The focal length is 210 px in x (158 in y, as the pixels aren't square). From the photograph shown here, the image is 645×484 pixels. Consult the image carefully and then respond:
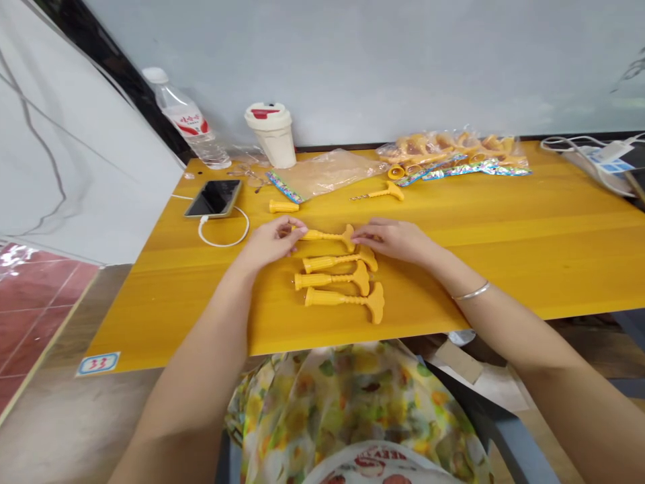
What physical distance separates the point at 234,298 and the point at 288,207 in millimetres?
243

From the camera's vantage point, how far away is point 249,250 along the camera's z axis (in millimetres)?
308

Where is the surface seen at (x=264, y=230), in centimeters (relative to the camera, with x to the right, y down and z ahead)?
(-8.3, -2.2, 32.4)

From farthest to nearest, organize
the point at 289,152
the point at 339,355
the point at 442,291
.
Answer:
1. the point at 289,152
2. the point at 339,355
3. the point at 442,291

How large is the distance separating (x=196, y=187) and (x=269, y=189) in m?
0.172

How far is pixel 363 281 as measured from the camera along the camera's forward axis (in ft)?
1.065

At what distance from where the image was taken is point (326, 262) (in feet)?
1.110

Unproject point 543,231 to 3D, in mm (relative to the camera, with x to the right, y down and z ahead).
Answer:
(420, -26, 356)

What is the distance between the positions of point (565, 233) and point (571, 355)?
29.2 cm

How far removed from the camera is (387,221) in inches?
12.12

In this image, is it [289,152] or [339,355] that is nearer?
[339,355]

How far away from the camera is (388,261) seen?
0.348m

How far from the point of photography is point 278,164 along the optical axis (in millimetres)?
530

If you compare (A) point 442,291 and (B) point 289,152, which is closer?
(A) point 442,291

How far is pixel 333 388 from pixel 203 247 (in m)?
0.397

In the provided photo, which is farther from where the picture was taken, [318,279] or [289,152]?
[289,152]

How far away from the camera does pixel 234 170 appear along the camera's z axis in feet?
1.792

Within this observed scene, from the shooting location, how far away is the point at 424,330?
0.936 ft

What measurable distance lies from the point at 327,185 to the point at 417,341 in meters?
0.958

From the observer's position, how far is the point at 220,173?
0.542 meters

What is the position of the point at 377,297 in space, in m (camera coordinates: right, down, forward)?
(0.084, 0.109, 0.310)

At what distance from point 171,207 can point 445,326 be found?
0.578 meters

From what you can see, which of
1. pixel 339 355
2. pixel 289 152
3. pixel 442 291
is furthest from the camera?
pixel 289 152
